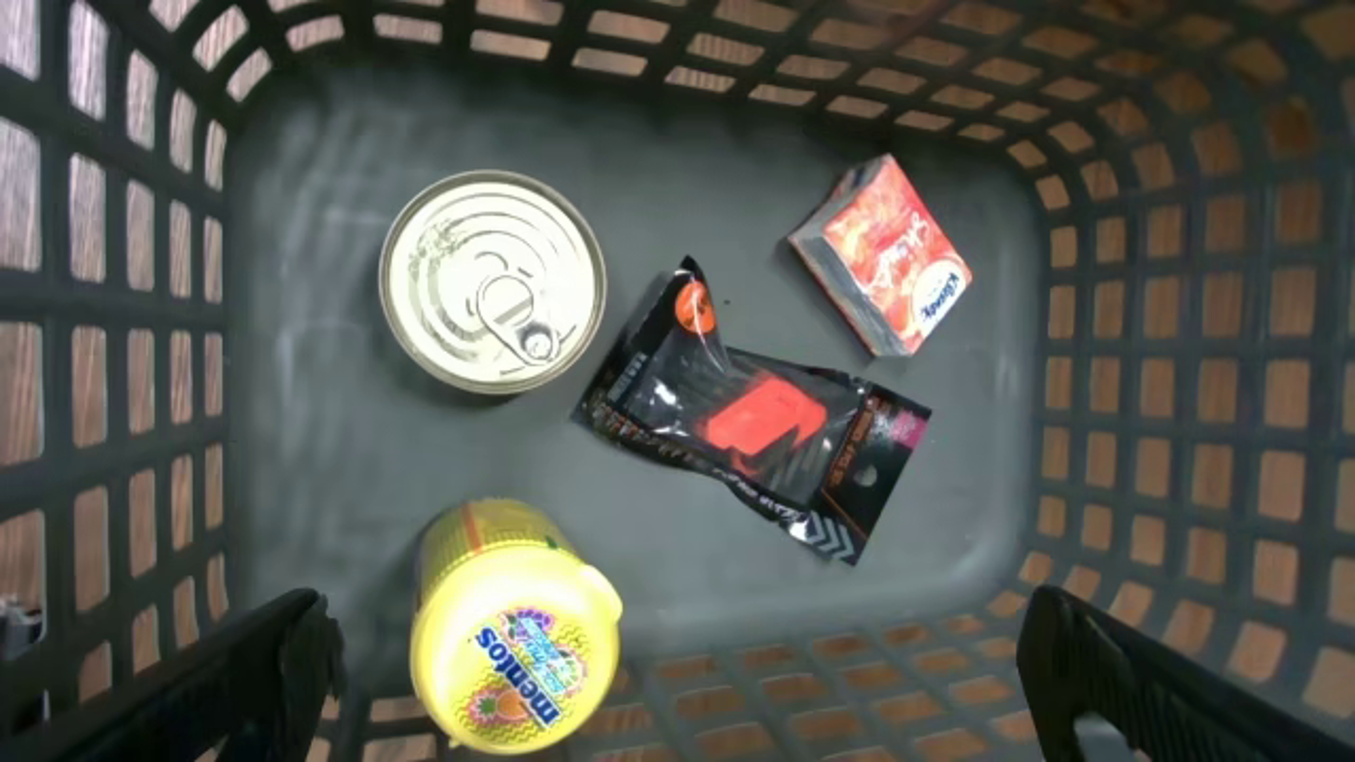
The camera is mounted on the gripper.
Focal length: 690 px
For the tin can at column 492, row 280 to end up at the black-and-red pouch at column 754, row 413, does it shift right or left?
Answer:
right
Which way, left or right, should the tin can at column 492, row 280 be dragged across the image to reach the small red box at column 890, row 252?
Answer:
right
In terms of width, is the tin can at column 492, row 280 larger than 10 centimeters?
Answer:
no
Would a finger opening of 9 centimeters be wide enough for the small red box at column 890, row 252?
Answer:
yes
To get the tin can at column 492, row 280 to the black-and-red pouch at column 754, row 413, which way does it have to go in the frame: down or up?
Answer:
down
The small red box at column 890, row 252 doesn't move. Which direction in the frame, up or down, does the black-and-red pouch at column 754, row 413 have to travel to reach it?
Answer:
up
